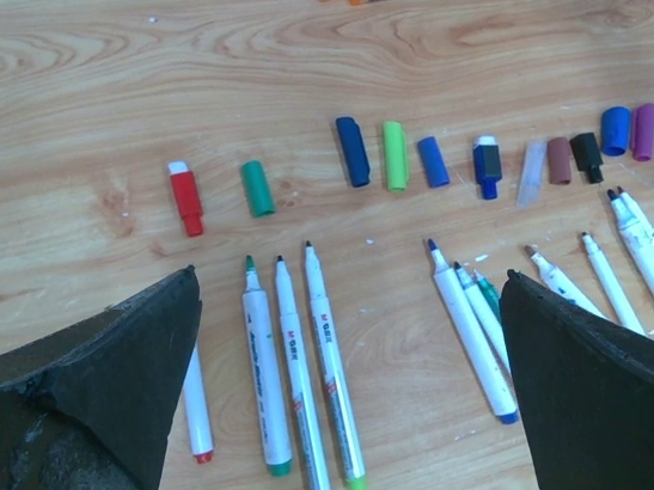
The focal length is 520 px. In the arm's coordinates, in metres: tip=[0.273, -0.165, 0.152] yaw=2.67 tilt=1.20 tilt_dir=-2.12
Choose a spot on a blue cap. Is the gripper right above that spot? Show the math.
Blue cap: pixel (429, 152)
Spot straight below the gripper: (299, 327)
Error right in the image ~ 0.073 m
Error up in the image ~ 0.107 m
Image right, in the arm's axes = (cos(yaw), sin(yaw)) = (cos(2.67), sin(2.67)) = (-0.891, 0.454)
Image up, in the arm's axes = (-sin(yaw), cos(yaw)) = (-0.454, -0.891)
Move = error right * image right + error up * image up = 0.073 * (-0.891, 0.454) + 0.107 * (-0.454, -0.891) = (-0.114, -0.062) m
New position = tip + move = (0.273, -0.165) + (-0.114, -0.062) = (0.159, -0.227) m
Length of the move = sqrt((-0.114)**2 + (-0.062)**2) = 0.130 m
Lined up (within 0.02 m)? 0.130 >= 0.02, so no
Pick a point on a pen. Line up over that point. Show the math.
Pen: pixel (334, 375)
Spot straight below the gripper: (299, 327)
Error right in the image ~ 0.019 m
Error up in the image ~ -0.024 m
Image right, in the arm's axes = (cos(yaw), sin(yaw)) = (cos(2.67), sin(2.67)) = (-0.891, 0.454)
Image up, in the arm's axes = (-sin(yaw), cos(yaw)) = (-0.454, -0.891)
Move = error right * image right + error up * image up = 0.019 * (-0.891, 0.454) + (-0.024) * (-0.454, -0.891) = (-0.006, 0.030) m
New position = tip + move = (0.273, -0.165) + (-0.006, 0.030) = (0.267, -0.135) m
Length of the move = sqrt((-0.006)**2 + 0.030**2) = 0.031 m
Lined up before the move (within 0.02 m)? 0.031 >= 0.02, so no
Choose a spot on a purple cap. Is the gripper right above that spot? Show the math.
Purple cap: pixel (643, 128)
Spot straight below the gripper: (299, 327)
Error right in the image ~ 0.231 m
Error up in the image ~ 0.142 m
Image right, in the arm's axes = (cos(yaw), sin(yaw)) = (cos(2.67), sin(2.67)) = (-0.891, 0.454)
Image up, in the arm's axes = (-sin(yaw), cos(yaw)) = (-0.454, -0.891)
Move = error right * image right + error up * image up = 0.231 * (-0.891, 0.454) + 0.142 * (-0.454, -0.891) = (-0.270, -0.022) m
New position = tip + move = (0.273, -0.165) + (-0.270, -0.022) = (0.003, -0.187) m
Length of the move = sqrt((-0.270)**2 + (-0.022)**2) = 0.271 m
Lined up (within 0.02 m)? 0.271 >= 0.02, so no
